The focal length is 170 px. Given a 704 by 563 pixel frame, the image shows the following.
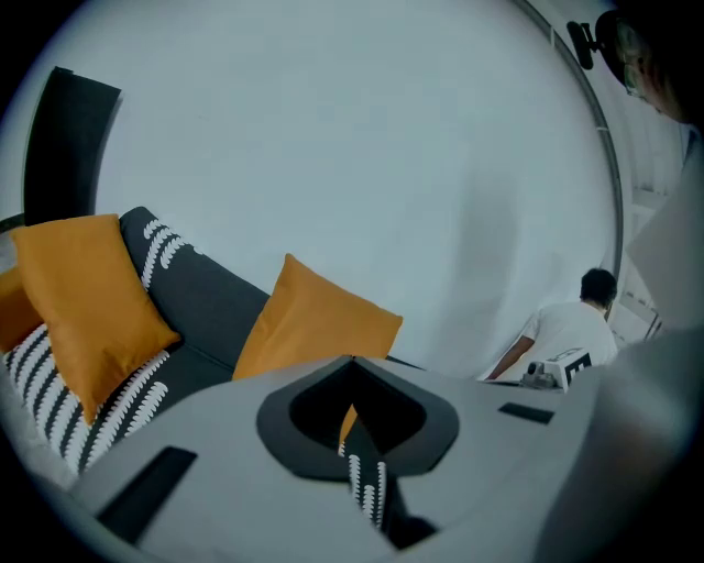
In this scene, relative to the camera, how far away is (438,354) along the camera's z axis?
2.041 ft

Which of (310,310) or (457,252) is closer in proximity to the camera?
(310,310)

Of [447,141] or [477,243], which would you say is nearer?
[447,141]

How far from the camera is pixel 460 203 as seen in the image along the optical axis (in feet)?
1.39

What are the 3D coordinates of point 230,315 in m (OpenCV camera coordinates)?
(-0.361, 0.111, 0.423)

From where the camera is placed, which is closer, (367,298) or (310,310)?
(310,310)

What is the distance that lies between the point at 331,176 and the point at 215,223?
0.36 meters

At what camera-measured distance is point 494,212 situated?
17.17 inches

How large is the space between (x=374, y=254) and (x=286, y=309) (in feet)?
0.89

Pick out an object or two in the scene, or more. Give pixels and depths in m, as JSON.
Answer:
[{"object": "orange cushion", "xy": [312, 324], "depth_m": 0.369}]

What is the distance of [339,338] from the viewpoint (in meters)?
0.39

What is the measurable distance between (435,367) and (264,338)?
704 millimetres

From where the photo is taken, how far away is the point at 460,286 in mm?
519

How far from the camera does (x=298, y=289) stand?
384 millimetres

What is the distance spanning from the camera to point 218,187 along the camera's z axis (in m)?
0.36

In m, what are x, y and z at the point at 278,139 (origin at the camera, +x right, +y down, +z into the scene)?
(-0.188, -0.356, 0.333)

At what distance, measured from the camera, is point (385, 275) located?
0.48 metres

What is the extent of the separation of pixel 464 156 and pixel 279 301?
0.65m
